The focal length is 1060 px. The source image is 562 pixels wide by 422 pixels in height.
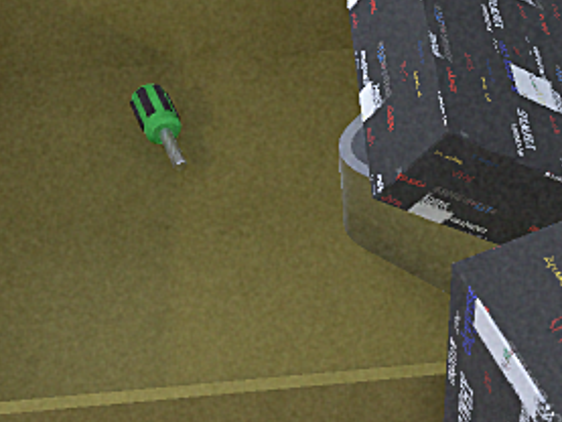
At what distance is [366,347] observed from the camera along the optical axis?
0.635m

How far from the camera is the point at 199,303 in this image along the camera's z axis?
2.189 feet

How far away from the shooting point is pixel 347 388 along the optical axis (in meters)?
0.432

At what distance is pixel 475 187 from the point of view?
46.8 centimetres

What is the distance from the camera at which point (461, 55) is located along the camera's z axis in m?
0.476

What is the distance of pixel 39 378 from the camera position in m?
0.642

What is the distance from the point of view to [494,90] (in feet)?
1.560

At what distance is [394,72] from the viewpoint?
487 mm
